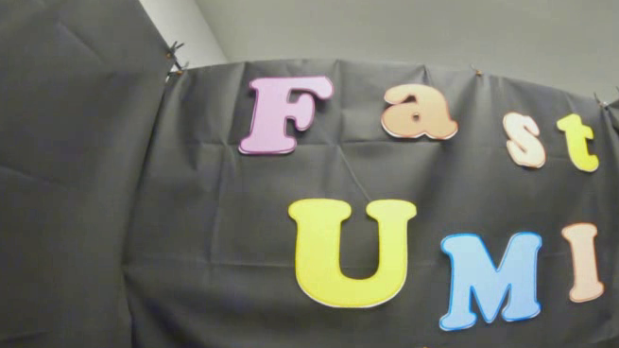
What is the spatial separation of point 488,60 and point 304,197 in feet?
7.52

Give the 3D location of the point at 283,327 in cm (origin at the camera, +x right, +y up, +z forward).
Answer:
(-7.3, -43.0, 66.2)

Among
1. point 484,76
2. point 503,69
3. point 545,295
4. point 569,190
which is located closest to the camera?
point 545,295

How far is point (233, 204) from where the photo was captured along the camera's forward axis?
83.3 cm

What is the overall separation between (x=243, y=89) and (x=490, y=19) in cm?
194.4

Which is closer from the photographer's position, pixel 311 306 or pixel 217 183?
pixel 311 306

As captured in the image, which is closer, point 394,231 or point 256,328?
point 256,328

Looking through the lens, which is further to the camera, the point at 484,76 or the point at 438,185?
the point at 484,76

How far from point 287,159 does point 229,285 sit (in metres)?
0.44

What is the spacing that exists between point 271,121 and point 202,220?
421 mm

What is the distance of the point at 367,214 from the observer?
2.670ft

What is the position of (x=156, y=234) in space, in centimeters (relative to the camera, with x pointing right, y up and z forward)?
(-45.1, -18.0, 78.7)

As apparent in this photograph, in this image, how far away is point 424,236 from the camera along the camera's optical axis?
776 mm

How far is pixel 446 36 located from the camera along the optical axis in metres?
2.00

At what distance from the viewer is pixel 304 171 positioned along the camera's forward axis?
883 mm

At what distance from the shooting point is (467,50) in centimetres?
206.9

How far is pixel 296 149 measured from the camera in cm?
92.5

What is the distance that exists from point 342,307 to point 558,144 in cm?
104.9

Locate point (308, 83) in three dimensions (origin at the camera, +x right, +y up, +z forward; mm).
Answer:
(-9, 373, 1055)

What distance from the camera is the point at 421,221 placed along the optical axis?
2.622 feet

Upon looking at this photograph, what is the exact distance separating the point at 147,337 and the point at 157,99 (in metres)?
0.91

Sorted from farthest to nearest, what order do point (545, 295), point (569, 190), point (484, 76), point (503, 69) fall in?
1. point (503, 69)
2. point (484, 76)
3. point (569, 190)
4. point (545, 295)

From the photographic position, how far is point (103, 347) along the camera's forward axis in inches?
20.75
